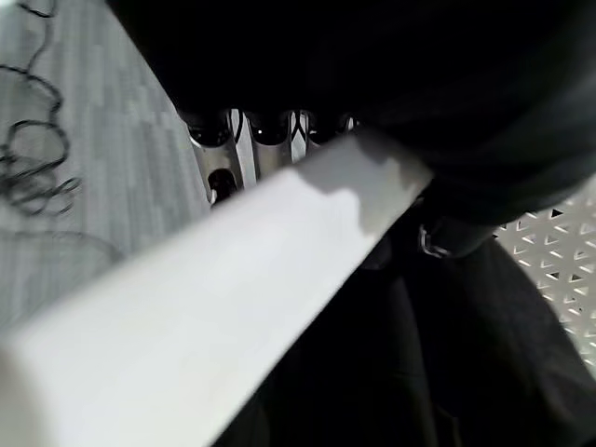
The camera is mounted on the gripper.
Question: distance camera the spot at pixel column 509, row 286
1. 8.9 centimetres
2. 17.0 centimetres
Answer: 1

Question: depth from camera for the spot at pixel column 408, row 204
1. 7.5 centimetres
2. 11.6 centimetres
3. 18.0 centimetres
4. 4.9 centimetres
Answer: 1

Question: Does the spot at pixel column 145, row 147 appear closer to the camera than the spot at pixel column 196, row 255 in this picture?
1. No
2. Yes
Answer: 1

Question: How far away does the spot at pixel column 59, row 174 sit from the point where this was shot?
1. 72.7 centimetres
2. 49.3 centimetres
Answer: 1

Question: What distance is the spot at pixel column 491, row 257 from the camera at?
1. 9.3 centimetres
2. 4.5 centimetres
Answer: 1

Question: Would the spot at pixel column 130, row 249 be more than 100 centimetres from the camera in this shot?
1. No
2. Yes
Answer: 1

